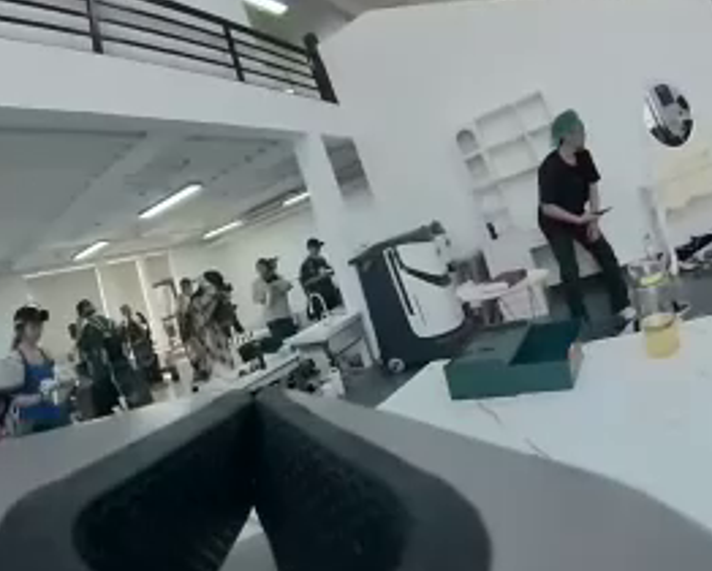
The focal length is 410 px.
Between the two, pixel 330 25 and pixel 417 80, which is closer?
pixel 417 80

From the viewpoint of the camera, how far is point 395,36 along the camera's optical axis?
3887 mm

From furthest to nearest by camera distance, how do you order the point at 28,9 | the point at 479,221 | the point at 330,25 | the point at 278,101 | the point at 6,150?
the point at 330,25
the point at 479,221
the point at 278,101
the point at 6,150
the point at 28,9

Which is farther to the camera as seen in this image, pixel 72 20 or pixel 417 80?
pixel 417 80

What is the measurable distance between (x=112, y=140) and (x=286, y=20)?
4.54m

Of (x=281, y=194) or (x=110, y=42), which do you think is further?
(x=281, y=194)

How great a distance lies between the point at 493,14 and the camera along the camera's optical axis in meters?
3.40

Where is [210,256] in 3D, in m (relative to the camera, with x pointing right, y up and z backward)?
(-2.678, 0.472, -7.316)

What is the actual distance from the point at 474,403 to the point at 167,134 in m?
2.92

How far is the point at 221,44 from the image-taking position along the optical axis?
10.797 feet

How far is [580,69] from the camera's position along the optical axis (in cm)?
325.7

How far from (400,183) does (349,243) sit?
0.95 meters

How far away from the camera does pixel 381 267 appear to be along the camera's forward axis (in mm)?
3289

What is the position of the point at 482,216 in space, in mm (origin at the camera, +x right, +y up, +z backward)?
(1226, 632, -3968)

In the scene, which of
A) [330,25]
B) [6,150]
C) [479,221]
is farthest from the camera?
[330,25]

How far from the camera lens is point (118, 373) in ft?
12.24

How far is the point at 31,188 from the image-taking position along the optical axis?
2936 mm

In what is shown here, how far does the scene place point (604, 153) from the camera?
3.38 metres

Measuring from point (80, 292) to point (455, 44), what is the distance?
6.82m

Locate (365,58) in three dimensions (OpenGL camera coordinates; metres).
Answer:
(0.190, 2.476, -4.129)

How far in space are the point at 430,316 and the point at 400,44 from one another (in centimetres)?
278.4

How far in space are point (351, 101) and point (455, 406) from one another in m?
4.21

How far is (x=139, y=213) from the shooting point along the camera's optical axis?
464.9 cm
